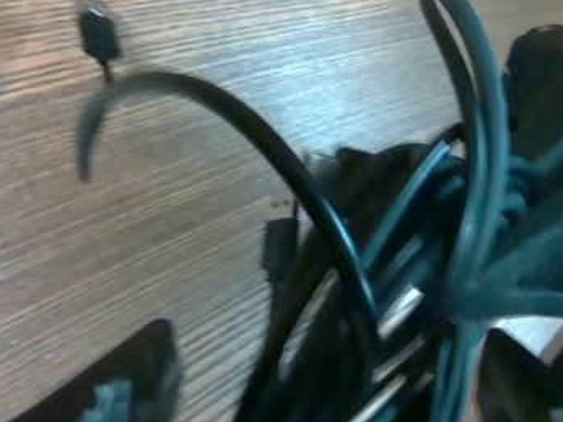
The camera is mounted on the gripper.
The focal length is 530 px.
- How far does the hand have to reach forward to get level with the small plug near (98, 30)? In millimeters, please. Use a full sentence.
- For the fingertips to be even with the small plug near (98, 30), the arm must advance 159 millimeters.
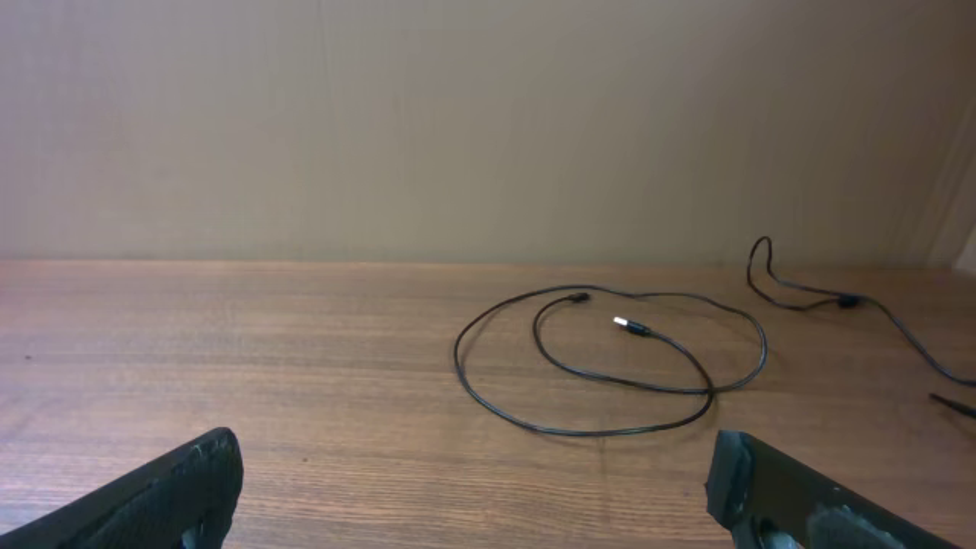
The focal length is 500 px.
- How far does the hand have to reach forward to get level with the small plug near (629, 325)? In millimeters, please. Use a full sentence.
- For the fingertips to be even with the small plug near (629, 325), the arm must advance 344 millimeters.
